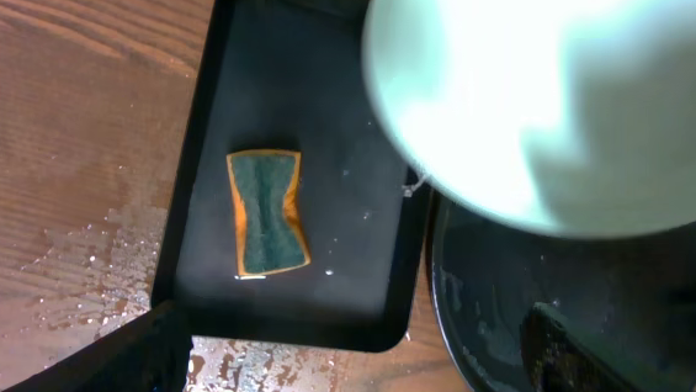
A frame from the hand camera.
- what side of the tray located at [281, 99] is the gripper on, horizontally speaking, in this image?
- right
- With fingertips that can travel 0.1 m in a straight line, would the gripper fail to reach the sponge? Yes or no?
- yes
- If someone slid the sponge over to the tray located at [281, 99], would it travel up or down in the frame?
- up
